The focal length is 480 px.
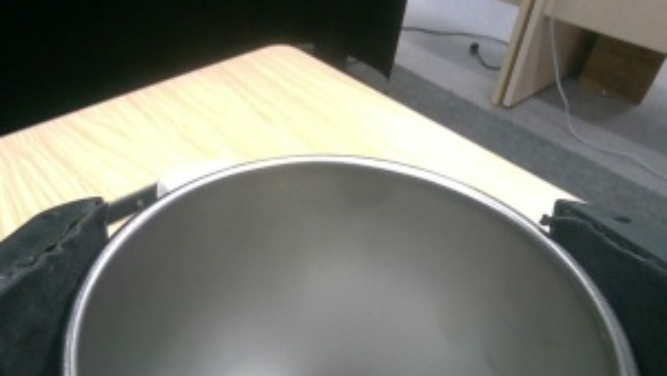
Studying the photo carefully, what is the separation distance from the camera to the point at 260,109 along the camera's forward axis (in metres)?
0.44

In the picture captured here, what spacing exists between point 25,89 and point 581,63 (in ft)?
6.09

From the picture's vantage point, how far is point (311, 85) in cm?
48.1

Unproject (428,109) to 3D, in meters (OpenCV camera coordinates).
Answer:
(0.328, -0.277, 1.739)

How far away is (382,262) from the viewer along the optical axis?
0.10m

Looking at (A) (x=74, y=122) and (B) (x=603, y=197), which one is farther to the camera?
(B) (x=603, y=197)

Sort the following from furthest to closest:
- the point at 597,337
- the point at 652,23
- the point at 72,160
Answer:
the point at 652,23
the point at 72,160
the point at 597,337

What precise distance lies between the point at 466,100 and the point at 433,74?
0.681ft

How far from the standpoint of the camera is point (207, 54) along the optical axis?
0.93m

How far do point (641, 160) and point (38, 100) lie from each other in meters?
1.65

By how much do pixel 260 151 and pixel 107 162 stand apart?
124 millimetres

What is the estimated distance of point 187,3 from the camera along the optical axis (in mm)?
840

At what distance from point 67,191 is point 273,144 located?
166 millimetres

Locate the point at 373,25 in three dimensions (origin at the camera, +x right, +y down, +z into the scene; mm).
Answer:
(102, -430, 1285)

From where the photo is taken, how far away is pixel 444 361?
0.330 ft

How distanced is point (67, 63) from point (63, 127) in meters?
0.41

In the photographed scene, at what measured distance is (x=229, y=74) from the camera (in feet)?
1.60

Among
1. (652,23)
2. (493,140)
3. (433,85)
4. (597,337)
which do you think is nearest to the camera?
(597,337)

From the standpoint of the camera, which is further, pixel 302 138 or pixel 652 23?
pixel 652 23

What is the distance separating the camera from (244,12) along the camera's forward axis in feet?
3.11

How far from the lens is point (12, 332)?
57 millimetres

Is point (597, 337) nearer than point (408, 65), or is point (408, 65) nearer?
point (597, 337)

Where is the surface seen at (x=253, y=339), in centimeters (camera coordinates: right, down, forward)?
(-1.8, 3.3, 10.5)
